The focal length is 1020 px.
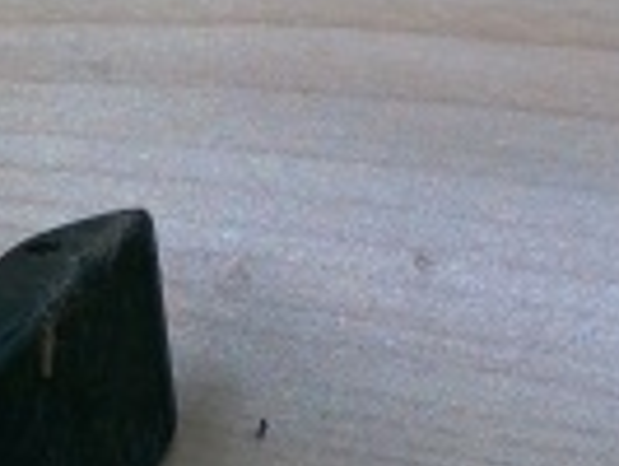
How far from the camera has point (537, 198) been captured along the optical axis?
109 mm

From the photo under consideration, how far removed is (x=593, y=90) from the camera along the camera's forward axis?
0.376ft

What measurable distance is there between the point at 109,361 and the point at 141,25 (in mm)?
59

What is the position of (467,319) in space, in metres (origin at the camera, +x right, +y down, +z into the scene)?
(0.017, 0.009, 0.104)

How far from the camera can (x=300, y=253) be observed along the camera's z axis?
110 mm

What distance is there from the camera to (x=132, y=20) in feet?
0.422

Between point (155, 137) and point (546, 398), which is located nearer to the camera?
point (546, 398)

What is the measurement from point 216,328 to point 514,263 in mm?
32

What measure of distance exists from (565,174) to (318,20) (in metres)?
0.036

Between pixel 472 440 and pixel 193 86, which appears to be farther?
pixel 193 86

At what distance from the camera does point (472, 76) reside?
0.387ft

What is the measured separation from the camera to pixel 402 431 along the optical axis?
0.100 metres

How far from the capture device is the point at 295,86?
121mm

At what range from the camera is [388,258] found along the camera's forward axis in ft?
0.356

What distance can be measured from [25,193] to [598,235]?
6.3cm

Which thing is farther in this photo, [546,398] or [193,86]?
[193,86]

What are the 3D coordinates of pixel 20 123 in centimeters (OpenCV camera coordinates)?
(-3.2, -1.3, 12.4)

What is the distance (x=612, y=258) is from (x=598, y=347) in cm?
1.0

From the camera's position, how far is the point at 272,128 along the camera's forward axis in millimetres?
119

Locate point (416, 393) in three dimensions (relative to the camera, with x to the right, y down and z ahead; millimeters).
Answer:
(11, 16, 101)
